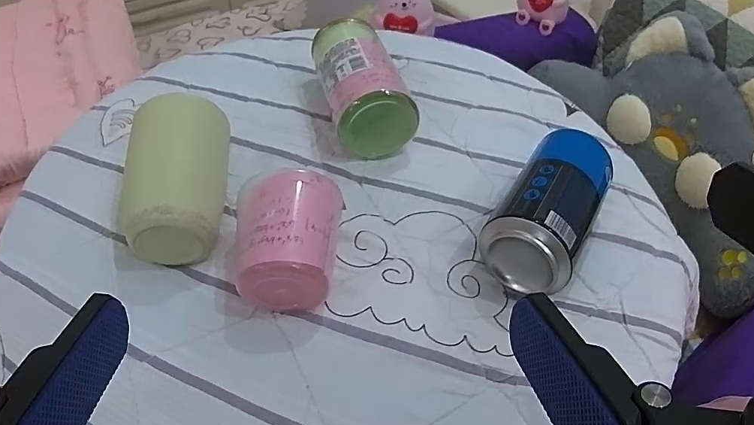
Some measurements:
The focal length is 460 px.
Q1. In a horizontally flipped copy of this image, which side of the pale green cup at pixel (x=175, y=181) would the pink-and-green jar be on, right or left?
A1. Left

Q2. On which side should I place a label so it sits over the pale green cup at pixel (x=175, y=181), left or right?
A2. Left

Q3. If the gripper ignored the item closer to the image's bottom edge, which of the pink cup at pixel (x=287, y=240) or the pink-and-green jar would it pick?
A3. The pink-and-green jar

